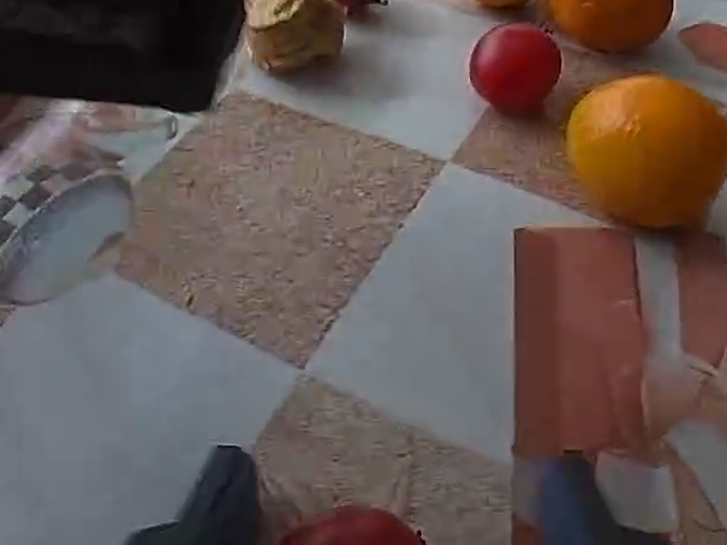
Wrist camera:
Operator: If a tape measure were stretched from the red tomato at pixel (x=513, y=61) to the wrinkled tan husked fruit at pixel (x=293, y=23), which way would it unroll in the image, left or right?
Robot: left
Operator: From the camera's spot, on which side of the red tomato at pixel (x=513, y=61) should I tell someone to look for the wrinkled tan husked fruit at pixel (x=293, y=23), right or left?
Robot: left
